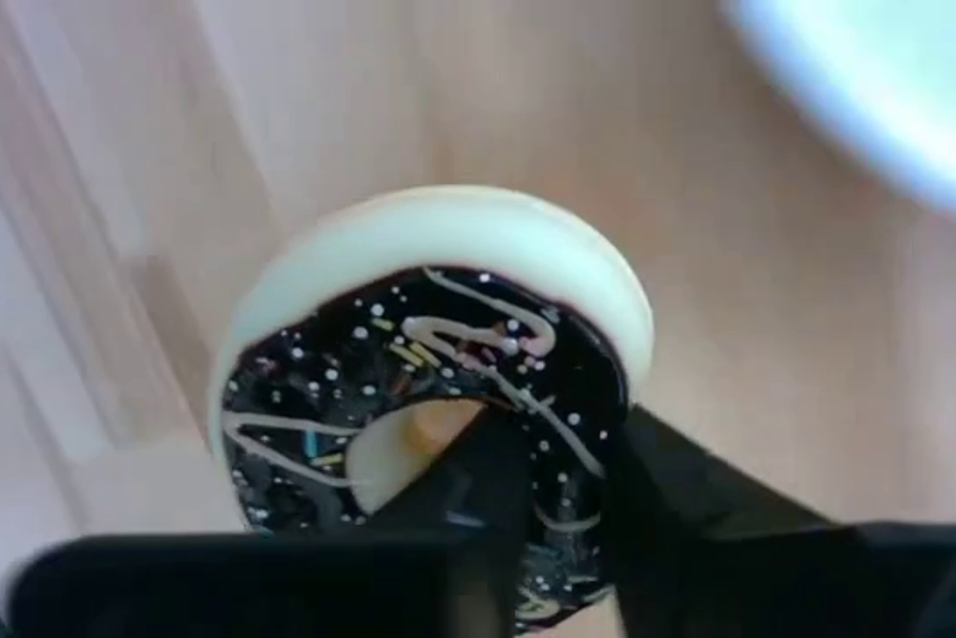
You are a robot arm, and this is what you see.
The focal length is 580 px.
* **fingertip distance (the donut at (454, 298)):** 39 millimeters.
